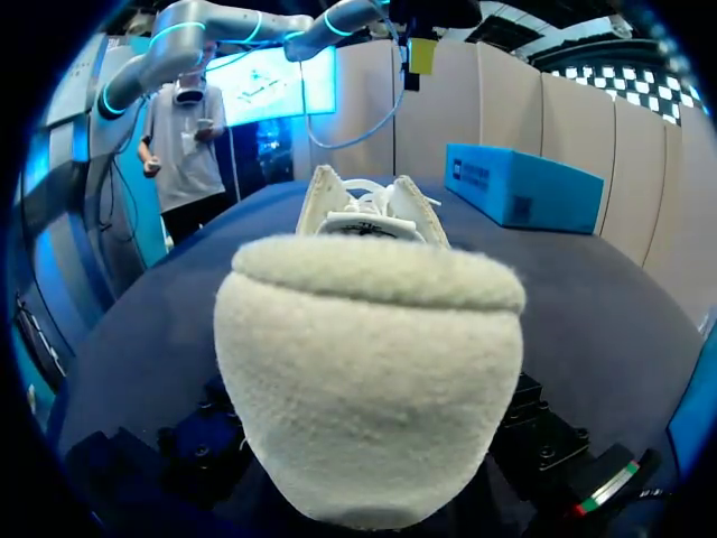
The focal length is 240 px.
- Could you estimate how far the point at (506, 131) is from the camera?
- 1.441 m
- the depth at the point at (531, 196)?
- 0.341 m
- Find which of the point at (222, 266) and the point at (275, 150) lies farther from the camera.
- The point at (275, 150)
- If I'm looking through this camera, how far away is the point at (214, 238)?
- 0.374 m
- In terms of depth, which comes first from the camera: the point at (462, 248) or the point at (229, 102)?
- The point at (462, 248)
